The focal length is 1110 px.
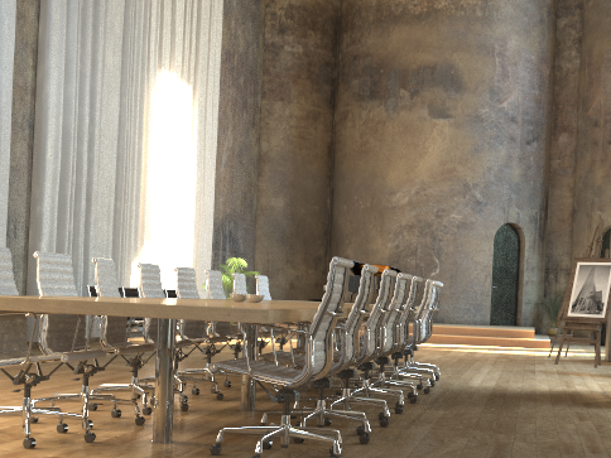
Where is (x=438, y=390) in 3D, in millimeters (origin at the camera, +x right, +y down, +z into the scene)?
(1234, 1501, 10279)

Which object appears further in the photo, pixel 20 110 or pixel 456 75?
pixel 456 75

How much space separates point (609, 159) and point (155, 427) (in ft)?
66.3

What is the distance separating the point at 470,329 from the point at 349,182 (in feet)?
17.5

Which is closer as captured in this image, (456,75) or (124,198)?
(124,198)

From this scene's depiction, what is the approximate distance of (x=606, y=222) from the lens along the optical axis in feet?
80.3

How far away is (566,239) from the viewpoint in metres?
25.8

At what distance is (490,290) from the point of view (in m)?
24.5

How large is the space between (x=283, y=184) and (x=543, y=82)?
6262 millimetres

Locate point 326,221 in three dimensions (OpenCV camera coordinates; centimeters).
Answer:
(49, -17, 2662)

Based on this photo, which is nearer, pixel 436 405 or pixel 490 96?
pixel 436 405

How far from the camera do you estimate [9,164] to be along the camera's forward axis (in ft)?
43.0

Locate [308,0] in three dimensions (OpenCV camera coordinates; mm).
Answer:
(57, -5275, 26225)

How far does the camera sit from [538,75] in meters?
25.3

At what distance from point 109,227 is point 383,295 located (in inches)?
380

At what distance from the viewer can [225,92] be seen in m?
22.7

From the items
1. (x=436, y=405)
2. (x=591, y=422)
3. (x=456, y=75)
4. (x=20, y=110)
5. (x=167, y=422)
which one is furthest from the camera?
(x=456, y=75)

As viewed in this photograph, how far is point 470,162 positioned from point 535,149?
178 centimetres

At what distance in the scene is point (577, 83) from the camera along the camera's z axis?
1022 inches

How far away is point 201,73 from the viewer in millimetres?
20437

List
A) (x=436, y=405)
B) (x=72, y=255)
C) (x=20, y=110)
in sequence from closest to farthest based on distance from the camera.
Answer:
(x=436, y=405)
(x=20, y=110)
(x=72, y=255)

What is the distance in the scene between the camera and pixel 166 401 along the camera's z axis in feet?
19.4

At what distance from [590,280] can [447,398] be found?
701 centimetres
